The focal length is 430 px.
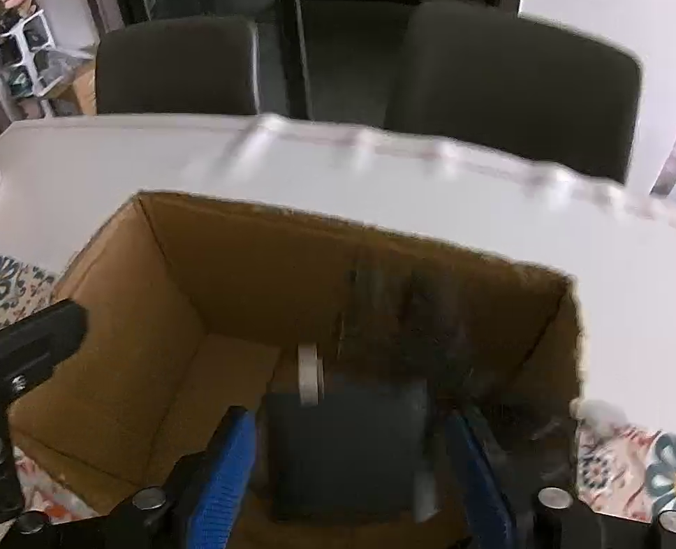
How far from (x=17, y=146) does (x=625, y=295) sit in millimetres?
942

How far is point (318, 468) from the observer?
0.095m

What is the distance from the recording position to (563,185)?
428 millimetres

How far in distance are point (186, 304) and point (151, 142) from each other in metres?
0.350

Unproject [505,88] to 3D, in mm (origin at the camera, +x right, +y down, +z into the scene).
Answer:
(239, -273, 549)

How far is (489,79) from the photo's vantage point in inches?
21.77

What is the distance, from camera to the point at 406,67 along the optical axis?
1.940 ft

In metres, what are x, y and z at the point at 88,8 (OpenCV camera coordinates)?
(-1.024, -1.112, 1.297)

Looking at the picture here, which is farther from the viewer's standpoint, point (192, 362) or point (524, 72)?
point (524, 72)

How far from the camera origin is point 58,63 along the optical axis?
1385mm

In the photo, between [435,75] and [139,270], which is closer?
[139,270]

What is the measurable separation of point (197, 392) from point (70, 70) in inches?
69.13

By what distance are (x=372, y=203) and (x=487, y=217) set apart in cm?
11.5

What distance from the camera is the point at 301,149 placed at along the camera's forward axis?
488 mm

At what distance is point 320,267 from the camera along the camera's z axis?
0.212m

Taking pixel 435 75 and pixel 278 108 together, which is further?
pixel 278 108

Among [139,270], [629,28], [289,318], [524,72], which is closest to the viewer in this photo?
[139,270]

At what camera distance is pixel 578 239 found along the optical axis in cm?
38.0

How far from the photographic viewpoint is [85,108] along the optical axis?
1536 millimetres

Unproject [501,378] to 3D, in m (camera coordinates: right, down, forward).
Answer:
(0.090, 0.057, 0.220)

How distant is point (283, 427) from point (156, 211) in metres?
0.167

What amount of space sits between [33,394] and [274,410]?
0.146 metres

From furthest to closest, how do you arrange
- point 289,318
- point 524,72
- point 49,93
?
point 49,93
point 524,72
point 289,318
